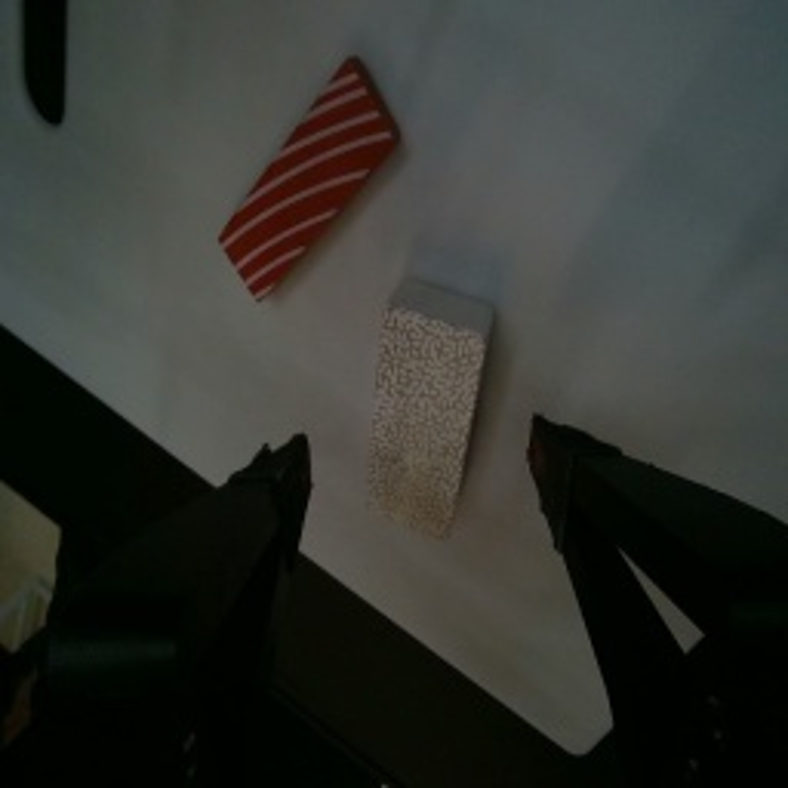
Give me the width of the rice, please. [cm]
=> 3.6
